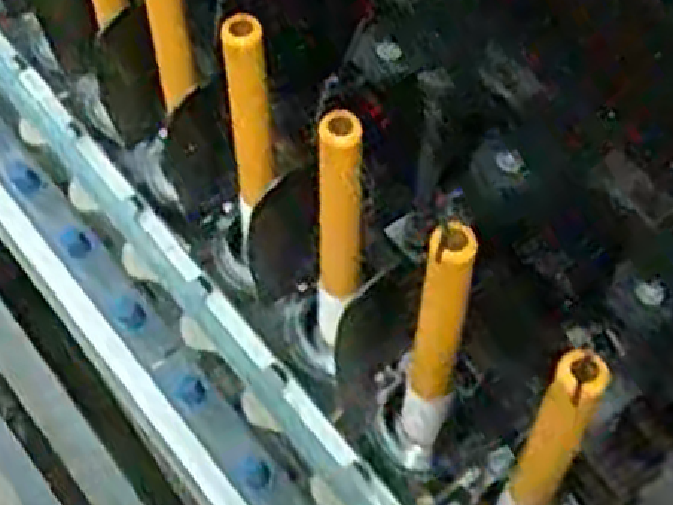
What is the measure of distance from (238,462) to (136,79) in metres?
0.259

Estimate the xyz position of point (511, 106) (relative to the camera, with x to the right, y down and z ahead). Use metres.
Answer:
(0.074, -0.062, 0.493)

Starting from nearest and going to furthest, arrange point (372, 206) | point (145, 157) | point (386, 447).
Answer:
point (372, 206)
point (386, 447)
point (145, 157)

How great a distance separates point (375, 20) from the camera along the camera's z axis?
47.7 cm

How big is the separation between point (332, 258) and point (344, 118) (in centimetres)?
10.6

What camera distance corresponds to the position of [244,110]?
0.540 metres

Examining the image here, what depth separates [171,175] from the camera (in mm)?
691

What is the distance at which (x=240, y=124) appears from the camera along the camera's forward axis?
0.545 m

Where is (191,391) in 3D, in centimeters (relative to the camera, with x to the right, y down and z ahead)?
(-9.4, 9.0, 75.0)

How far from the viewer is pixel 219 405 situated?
74.1 cm

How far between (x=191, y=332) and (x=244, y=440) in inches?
3.01

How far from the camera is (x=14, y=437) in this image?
1.452m

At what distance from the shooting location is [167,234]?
0.684 metres

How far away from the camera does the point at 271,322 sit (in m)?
0.652

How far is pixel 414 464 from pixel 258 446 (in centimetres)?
14.5

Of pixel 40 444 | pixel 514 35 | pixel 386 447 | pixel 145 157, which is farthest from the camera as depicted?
pixel 40 444

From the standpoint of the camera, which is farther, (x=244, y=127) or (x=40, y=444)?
(x=40, y=444)

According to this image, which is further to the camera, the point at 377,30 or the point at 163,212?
the point at 163,212

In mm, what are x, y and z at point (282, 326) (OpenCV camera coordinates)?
(-31, 42, 651)

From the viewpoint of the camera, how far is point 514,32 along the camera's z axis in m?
0.470

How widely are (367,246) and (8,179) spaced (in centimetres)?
37.1

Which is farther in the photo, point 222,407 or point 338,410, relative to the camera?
point 222,407

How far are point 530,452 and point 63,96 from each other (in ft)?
1.257
